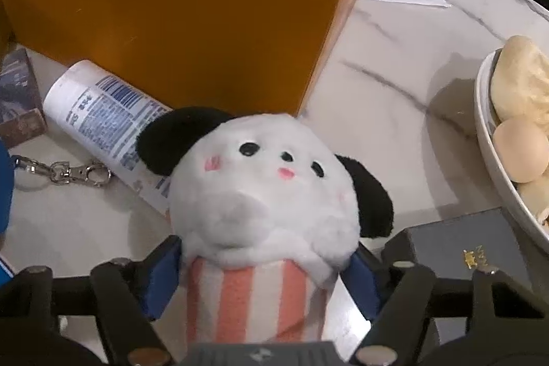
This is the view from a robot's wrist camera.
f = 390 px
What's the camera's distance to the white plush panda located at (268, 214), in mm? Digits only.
118
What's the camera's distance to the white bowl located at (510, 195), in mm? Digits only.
191
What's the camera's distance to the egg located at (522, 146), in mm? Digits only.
201
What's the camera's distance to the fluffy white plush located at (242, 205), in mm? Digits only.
118
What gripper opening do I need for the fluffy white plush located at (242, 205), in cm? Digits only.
6.7
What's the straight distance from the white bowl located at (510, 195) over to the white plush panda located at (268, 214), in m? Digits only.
0.158
